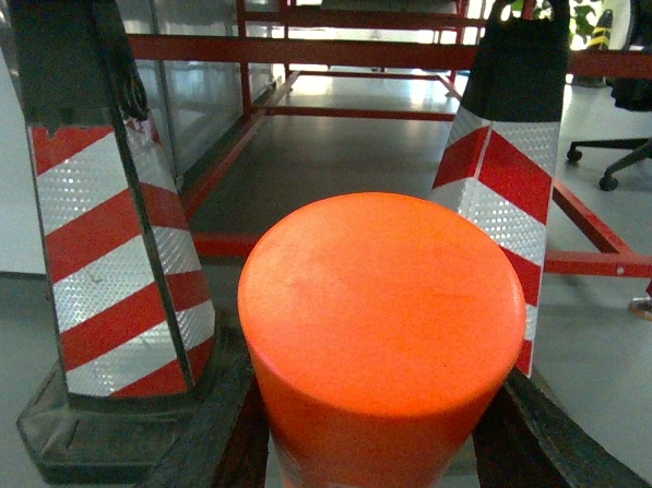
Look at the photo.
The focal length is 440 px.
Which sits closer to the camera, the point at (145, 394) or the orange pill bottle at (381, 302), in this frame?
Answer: orange pill bottle at (381, 302)
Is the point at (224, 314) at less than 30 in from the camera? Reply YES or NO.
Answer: NO.
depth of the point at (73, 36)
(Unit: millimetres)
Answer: 491
